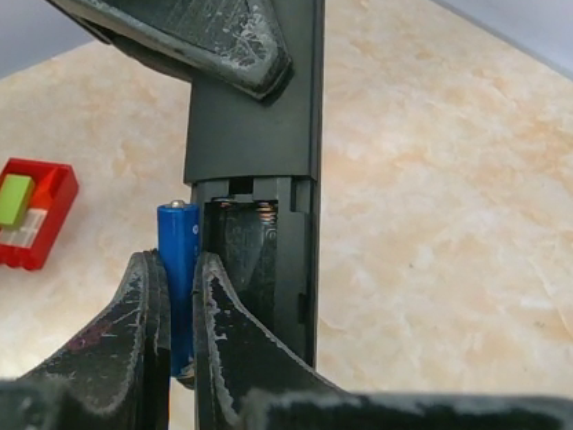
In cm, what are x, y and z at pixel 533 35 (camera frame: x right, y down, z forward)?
(27.7, -20.5, 71.1)

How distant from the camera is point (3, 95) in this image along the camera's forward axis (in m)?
0.631

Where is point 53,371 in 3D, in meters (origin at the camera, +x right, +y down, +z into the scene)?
(-0.030, 0.020, 0.075)

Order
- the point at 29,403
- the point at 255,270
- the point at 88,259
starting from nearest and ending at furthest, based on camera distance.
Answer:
1. the point at 29,403
2. the point at 255,270
3. the point at 88,259

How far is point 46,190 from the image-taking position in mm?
512

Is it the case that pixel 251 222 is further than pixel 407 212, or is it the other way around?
pixel 407 212

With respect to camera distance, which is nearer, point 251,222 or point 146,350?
point 146,350

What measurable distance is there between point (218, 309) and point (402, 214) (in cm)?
45.6

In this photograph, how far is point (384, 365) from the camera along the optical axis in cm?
45.7

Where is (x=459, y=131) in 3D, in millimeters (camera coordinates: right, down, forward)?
(168, -84, 617)

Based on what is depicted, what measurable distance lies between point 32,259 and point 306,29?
393 mm

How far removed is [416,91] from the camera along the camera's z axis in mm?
654

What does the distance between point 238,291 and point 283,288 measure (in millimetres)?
13

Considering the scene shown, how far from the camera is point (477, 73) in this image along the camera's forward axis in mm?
674

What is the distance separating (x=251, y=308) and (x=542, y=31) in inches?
26.10

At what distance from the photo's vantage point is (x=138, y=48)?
0.654 ft

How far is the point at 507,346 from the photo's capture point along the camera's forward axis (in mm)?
473

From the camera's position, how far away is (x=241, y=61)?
6.05 inches

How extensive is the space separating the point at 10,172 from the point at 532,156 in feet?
1.616

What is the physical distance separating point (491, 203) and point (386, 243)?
107mm

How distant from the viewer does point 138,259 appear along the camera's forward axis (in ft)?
0.431

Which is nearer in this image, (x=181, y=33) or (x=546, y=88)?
(x=181, y=33)

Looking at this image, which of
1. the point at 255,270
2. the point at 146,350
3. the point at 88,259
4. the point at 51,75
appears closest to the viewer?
the point at 146,350
